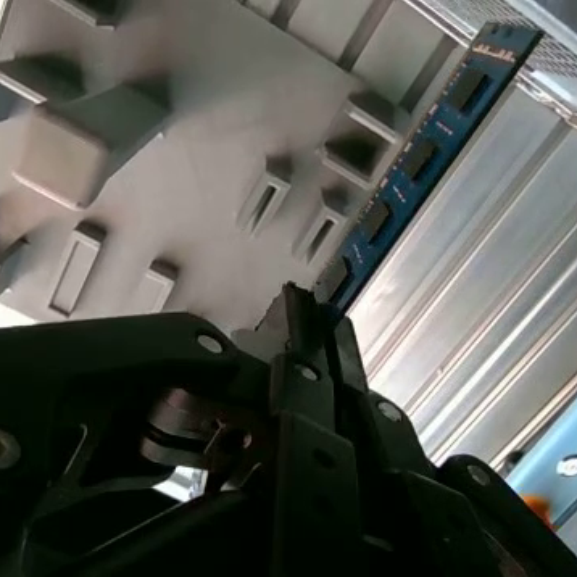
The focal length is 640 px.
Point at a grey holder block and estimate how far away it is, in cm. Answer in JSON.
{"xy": [263, 202], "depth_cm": 34.6}
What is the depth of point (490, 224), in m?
0.367
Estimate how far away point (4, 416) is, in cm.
8.1
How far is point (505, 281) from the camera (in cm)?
38.4
